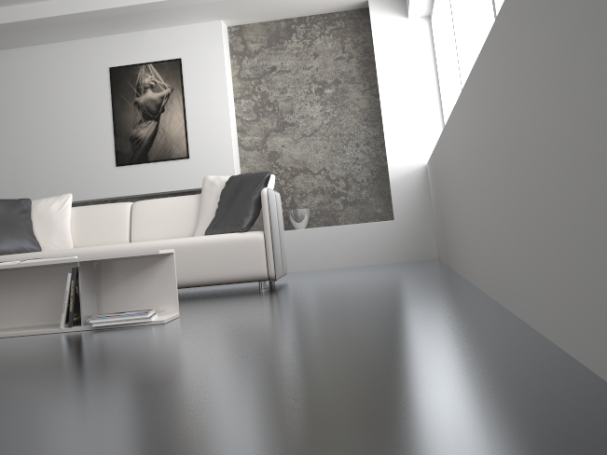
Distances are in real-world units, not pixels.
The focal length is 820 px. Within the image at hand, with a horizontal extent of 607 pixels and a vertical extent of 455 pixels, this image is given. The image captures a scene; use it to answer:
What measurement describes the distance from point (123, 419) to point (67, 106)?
6.91 m

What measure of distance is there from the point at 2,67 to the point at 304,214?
345 cm

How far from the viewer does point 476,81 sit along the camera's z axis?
116 inches

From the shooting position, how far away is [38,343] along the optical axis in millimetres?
3254

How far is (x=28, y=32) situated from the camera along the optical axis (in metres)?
7.58

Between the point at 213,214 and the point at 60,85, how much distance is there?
3.09 meters

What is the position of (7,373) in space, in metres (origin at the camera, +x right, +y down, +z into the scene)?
(-0.87, 0.43, 2.45)

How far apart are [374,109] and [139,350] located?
5622 mm

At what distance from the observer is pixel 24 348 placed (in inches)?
123

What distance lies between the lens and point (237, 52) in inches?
321

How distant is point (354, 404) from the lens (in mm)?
1583

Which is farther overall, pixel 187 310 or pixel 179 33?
pixel 179 33

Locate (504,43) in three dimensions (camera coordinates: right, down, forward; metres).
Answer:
(0.54, -0.50, 2.20)

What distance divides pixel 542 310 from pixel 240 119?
6196mm

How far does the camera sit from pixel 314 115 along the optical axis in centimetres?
806

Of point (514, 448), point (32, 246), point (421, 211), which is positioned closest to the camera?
point (514, 448)

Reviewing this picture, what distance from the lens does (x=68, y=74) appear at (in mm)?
8050

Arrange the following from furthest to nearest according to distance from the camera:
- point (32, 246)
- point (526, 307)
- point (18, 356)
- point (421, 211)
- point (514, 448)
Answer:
1. point (421, 211)
2. point (32, 246)
3. point (18, 356)
4. point (526, 307)
5. point (514, 448)

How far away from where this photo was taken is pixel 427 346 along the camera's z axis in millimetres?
2237

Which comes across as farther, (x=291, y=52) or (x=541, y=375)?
(x=291, y=52)

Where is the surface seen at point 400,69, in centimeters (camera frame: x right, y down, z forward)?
(92, -149, 769)

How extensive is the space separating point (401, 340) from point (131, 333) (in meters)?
1.35

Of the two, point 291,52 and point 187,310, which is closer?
point 187,310
